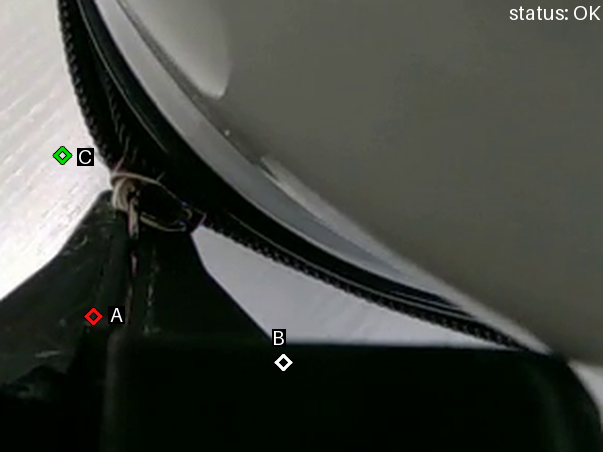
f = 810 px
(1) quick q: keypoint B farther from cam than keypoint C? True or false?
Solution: False
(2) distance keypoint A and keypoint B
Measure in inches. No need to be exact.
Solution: 2
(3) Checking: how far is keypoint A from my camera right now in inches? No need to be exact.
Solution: 3
